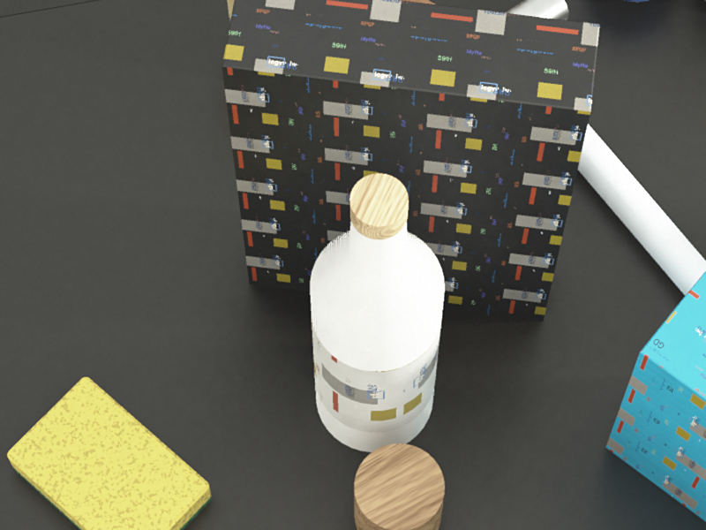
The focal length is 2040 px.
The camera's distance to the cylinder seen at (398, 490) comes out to 1.24 meters.
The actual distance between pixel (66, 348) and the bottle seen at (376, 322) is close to 0.29 meters.
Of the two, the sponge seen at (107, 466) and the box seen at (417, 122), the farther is the sponge.
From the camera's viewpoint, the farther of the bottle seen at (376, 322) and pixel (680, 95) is pixel (680, 95).
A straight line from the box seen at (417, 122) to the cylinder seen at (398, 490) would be 0.25 meters long.
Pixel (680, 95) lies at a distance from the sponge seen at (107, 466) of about 0.47 meters.
